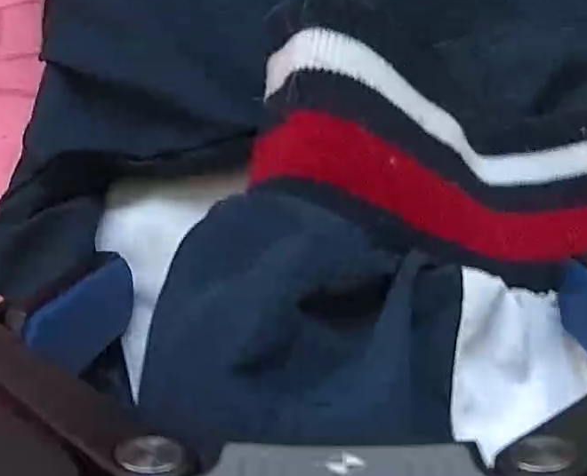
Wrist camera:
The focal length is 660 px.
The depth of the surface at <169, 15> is one hundred seventy millimetres.
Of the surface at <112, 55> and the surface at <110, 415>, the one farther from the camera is the surface at <112, 55>.
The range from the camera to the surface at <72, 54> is one hundred sixty-seven millimetres.
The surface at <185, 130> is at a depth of one hundred sixty-two millimetres.
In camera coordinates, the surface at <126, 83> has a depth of one hundred sixty-one millimetres.
